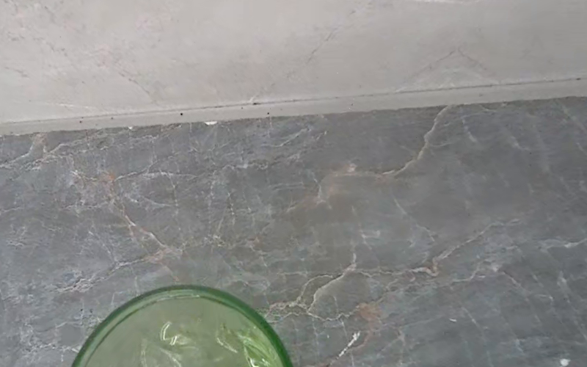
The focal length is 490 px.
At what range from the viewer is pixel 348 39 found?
1.129ft

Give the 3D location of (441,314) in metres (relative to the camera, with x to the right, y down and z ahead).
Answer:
(0.085, 0.073, 0.293)

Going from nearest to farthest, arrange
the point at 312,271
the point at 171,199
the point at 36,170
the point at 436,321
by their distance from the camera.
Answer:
the point at 436,321 → the point at 312,271 → the point at 171,199 → the point at 36,170

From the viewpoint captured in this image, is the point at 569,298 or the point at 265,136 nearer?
the point at 569,298

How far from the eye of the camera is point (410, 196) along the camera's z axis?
1.078 feet

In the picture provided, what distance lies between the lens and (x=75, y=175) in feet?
1.192

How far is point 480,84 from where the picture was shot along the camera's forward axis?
1.186 feet

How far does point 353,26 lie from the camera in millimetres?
335

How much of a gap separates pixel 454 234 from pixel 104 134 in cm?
26.1

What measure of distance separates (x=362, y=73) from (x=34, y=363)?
0.960 ft

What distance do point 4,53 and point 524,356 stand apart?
38.8 cm

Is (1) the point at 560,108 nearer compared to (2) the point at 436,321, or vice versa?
(2) the point at 436,321

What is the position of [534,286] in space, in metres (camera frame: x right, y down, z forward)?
(0.137, 0.058, 0.296)

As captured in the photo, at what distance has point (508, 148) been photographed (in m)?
0.338

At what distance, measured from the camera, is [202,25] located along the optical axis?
331mm

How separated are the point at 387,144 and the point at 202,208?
0.132 metres

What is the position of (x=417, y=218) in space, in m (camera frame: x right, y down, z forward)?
(0.075, 0.023, 0.321)

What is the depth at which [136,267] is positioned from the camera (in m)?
0.325

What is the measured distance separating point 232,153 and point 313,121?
0.200 ft

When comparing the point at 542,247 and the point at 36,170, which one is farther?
the point at 36,170

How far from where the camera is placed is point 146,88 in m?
0.381

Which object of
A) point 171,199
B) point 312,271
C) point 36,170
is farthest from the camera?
point 36,170

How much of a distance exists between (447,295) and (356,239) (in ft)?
0.205
